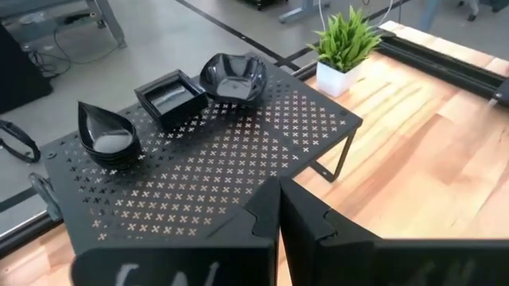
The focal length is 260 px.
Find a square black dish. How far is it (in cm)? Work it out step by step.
Pixel: (172, 98)
Edges: (148, 113), (195, 84)
Span in the image = √((195 − 148)² + (113 − 84)²) = 55 px
Actual span ≈ 6.3 cm
Depth = focal length × actual span / span in the image = 260 × 6.3 / 55 = 29.8 cm
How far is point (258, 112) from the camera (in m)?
0.324
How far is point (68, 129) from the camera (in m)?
1.673
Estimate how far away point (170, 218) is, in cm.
23.5
